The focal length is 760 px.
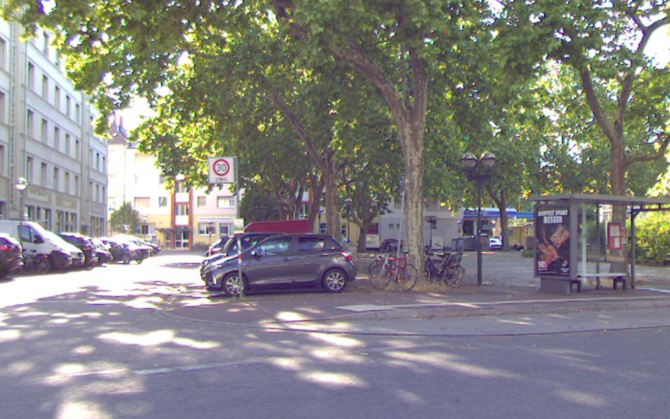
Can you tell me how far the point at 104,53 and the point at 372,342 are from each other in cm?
2612

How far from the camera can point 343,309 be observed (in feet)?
44.7

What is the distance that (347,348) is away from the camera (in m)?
9.17

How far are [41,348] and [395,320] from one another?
18.3ft

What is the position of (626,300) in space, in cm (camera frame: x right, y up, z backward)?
(668, -201, -1725)

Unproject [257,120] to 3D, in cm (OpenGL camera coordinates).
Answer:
(-435, 479, -4301)

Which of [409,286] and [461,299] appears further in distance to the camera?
[409,286]

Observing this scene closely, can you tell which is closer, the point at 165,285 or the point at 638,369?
the point at 638,369

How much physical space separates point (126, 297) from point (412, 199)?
7913 millimetres

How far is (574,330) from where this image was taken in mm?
11259

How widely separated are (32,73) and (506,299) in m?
45.4

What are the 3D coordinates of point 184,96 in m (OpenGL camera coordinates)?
(-7.33, 5.29, -37.25)

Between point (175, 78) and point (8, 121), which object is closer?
point (175, 78)

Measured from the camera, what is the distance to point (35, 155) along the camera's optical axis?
175 ft

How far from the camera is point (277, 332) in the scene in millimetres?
10611

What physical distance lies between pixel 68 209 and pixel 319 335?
59.8 metres

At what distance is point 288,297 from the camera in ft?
50.7

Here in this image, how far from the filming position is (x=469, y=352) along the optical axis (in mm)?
8824

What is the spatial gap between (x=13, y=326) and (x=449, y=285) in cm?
1102

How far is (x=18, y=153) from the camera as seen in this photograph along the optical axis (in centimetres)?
4911

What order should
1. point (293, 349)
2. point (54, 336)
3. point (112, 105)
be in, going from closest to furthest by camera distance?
point (293, 349) → point (54, 336) → point (112, 105)

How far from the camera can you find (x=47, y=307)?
14.1 m

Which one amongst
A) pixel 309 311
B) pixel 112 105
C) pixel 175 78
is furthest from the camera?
pixel 175 78
